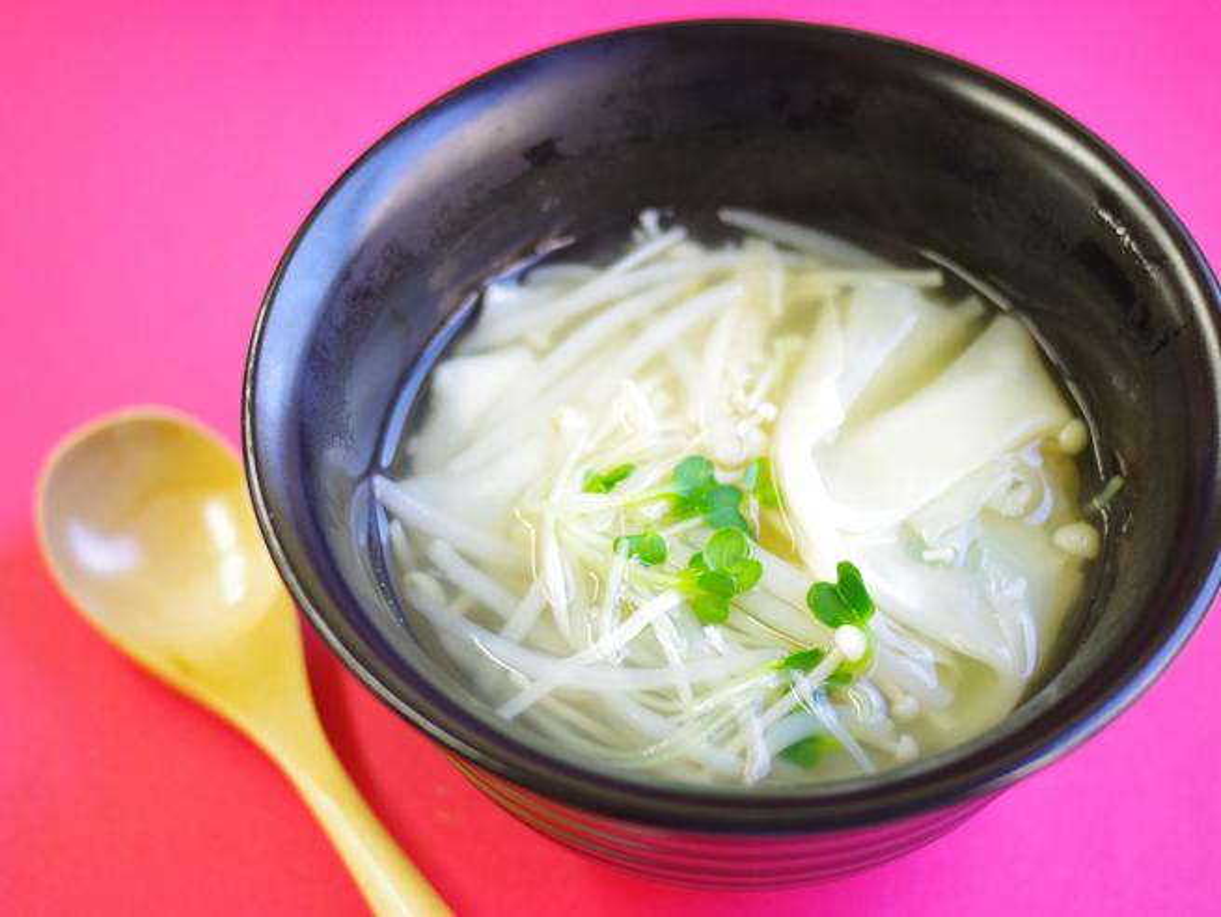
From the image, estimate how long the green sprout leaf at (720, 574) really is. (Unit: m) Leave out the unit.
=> 0.014
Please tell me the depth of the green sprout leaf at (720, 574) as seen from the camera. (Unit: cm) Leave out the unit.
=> 28.5
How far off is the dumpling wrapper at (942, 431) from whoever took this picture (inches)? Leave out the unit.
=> 12.0
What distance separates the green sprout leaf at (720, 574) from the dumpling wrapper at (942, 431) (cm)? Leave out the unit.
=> 4.5
